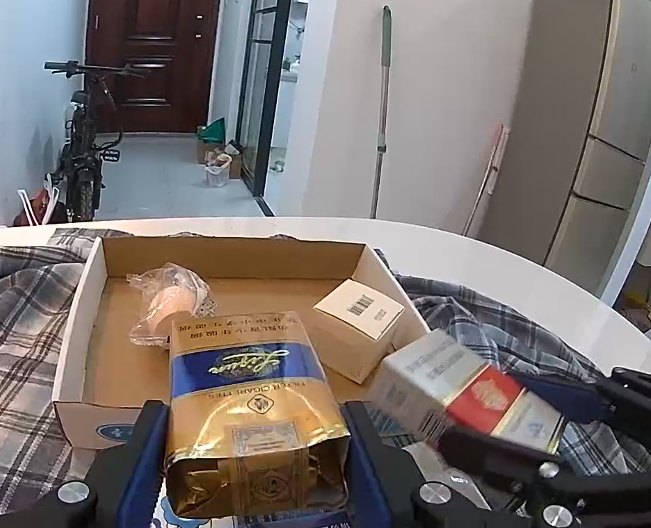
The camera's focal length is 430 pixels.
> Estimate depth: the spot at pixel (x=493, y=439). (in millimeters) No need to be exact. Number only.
140
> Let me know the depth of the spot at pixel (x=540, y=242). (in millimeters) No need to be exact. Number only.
1701
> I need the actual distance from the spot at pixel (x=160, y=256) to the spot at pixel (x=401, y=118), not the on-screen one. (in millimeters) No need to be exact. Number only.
1472
